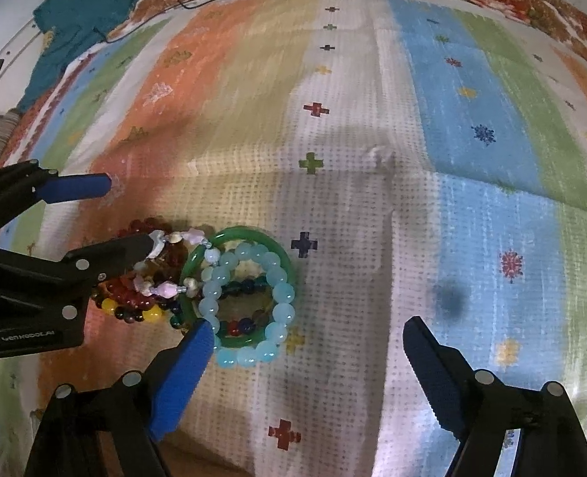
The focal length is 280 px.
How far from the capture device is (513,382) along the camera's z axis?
0.368 ft

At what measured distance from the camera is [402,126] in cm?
18.7

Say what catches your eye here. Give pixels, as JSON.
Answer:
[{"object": "teal cloth", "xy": [86, 13]}, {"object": "green bangle", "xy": [242, 232]}]

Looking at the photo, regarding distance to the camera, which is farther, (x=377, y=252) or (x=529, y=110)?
(x=529, y=110)

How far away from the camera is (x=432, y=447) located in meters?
0.107

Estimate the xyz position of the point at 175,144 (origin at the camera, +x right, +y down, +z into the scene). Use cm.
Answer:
(-10.4, -8.3, 21.5)

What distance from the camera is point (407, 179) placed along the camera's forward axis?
0.161 meters

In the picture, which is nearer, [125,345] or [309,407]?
[309,407]

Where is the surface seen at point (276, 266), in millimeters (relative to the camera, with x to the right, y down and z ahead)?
(-10, 16, 153)

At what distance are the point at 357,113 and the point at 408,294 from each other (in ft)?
0.465

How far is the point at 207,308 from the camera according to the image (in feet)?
0.485

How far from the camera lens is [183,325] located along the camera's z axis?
0.526 ft

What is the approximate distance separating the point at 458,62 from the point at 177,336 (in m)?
0.366

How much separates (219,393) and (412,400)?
0.112 meters

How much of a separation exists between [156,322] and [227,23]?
390mm

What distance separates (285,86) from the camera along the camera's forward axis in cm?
22.0

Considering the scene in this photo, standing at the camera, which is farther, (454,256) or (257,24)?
(257,24)

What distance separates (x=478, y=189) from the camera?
5.95 inches
